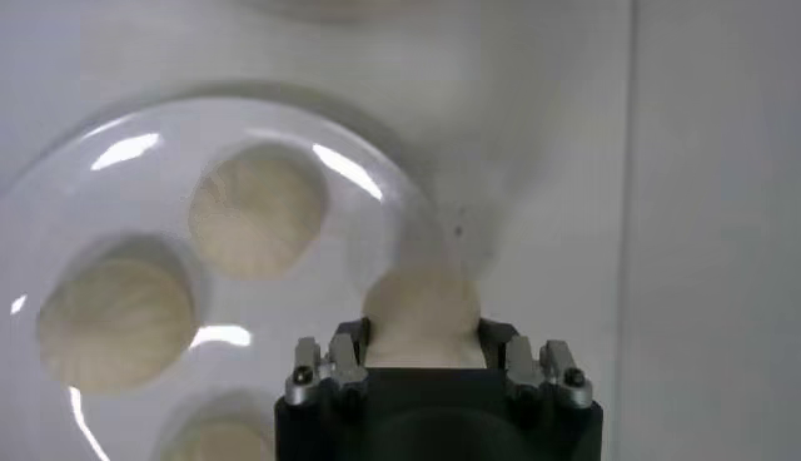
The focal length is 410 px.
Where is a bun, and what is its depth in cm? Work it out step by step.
Location: (424, 302)
Edge pixels: (363, 314), (479, 314)
Size in the image = 479 - 363 = 116 px
Physical size ~ 6.7 cm
Depth = focal length * physical size / size in the image = 410 * 6.7 / 116 = 23.7 cm
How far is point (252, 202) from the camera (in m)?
0.276
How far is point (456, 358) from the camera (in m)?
0.230
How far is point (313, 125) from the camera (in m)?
0.275
